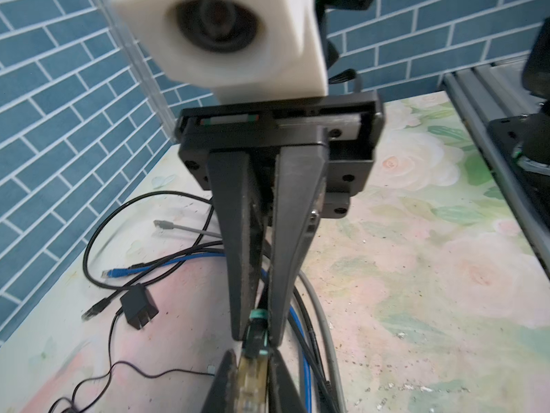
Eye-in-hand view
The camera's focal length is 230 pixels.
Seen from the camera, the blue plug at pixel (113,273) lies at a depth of 35.7 centimetres.
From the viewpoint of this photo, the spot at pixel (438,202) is 32.8 centimetres away.
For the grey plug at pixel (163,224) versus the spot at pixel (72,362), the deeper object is the grey plug at pixel (163,224).
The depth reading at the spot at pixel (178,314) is 29.6 centimetres.
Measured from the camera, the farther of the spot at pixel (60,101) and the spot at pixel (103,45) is the spot at pixel (103,45).
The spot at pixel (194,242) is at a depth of 39.1 centimetres.
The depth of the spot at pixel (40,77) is 43.1 centimetres.
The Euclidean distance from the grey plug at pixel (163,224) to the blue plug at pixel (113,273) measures 11.8 centimetres.
